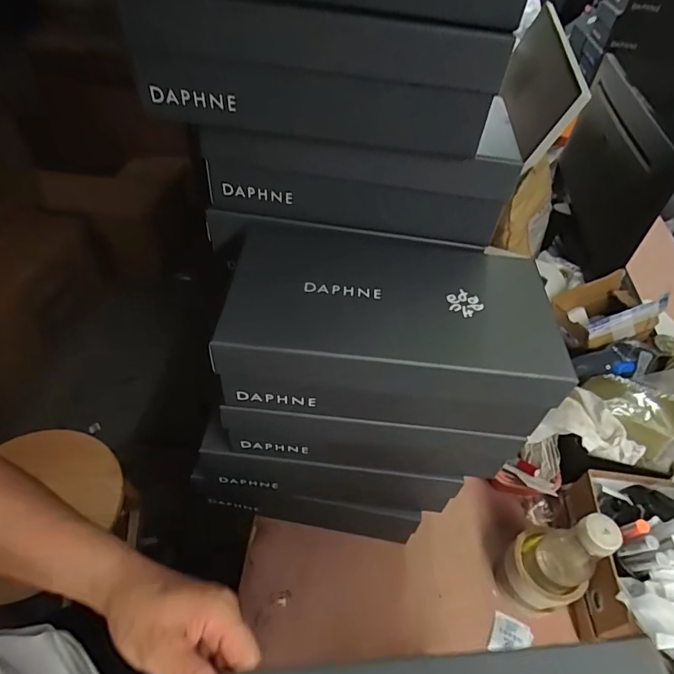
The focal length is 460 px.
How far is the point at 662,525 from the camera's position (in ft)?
1.844

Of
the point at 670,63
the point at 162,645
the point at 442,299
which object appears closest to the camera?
the point at 162,645

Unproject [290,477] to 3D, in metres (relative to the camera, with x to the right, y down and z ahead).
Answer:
(-0.056, 0.166, 0.550)

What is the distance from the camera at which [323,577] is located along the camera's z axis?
0.616 metres

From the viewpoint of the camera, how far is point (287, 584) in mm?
605

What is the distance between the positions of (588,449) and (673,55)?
1441 millimetres

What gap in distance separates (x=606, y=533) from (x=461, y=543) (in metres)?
0.223

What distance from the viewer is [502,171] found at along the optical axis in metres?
0.428

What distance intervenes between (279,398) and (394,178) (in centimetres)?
23.5

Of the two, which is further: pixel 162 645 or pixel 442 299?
pixel 442 299

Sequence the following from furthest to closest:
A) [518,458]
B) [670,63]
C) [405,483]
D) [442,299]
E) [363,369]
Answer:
1. [670,63]
2. [518,458]
3. [405,483]
4. [442,299]
5. [363,369]

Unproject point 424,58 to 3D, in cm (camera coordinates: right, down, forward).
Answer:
(6.7, -21.2, 35.3)

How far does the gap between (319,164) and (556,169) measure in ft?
3.283

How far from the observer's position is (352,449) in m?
0.495

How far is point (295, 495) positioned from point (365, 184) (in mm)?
383

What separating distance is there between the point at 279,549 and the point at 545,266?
704mm

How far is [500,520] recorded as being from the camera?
2.271ft

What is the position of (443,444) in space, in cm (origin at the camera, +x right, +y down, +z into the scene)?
(10.8, 10.8, 46.9)

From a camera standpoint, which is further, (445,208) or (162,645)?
(445,208)

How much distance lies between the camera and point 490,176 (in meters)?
0.432

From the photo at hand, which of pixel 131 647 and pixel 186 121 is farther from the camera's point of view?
pixel 186 121

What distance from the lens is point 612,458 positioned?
637 mm

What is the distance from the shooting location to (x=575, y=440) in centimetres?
66.0
